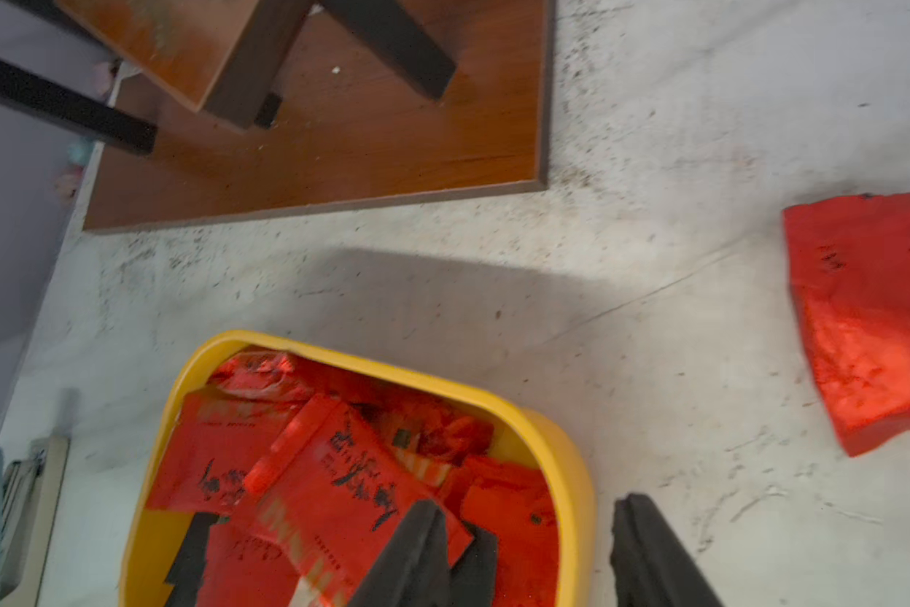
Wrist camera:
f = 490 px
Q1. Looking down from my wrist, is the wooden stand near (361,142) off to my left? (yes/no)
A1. Yes.

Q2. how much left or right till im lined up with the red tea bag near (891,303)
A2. 13.0 centimeters to the right.

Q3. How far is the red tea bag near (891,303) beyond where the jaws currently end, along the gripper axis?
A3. 8.7 centimeters.

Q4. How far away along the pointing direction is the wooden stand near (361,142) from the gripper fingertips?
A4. 25.9 centimeters.

